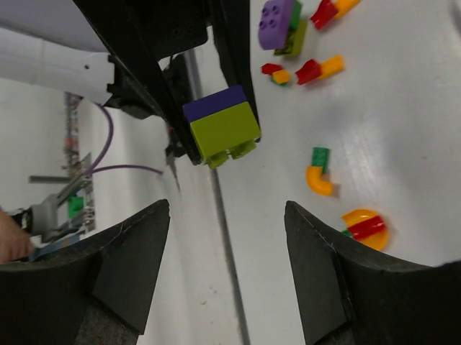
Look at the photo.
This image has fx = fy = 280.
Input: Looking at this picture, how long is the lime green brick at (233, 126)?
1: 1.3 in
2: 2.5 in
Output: 1
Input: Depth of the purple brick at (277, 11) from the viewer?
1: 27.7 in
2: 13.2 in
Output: 2
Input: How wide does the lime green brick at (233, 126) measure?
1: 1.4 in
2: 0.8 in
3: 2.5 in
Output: 2
